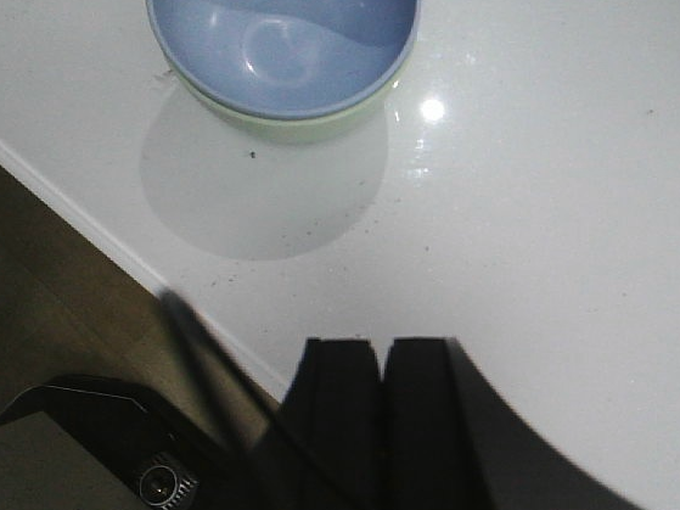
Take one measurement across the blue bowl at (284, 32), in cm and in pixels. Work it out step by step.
Real size ~ 12.7 cm
Edges: (155, 32), (414, 32)
Size in the image = 414 - 155 = 259 px
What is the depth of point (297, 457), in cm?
8.3
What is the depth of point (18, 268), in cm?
106.4
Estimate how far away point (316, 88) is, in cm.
34.6
